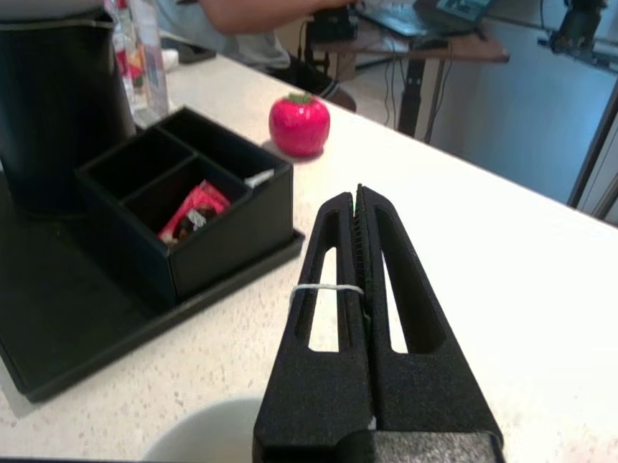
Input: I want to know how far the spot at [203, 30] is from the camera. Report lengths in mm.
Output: About 1165 millimetres from the camera.
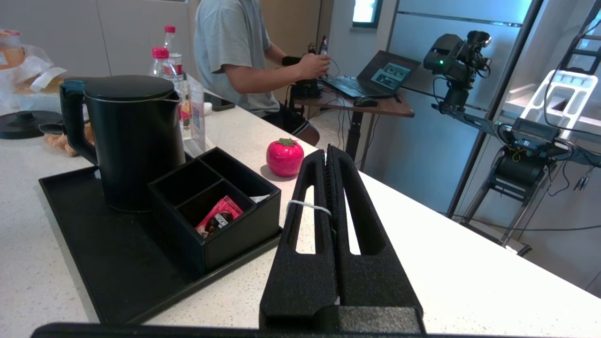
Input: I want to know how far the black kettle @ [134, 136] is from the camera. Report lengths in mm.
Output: About 422 millimetres from the camera.
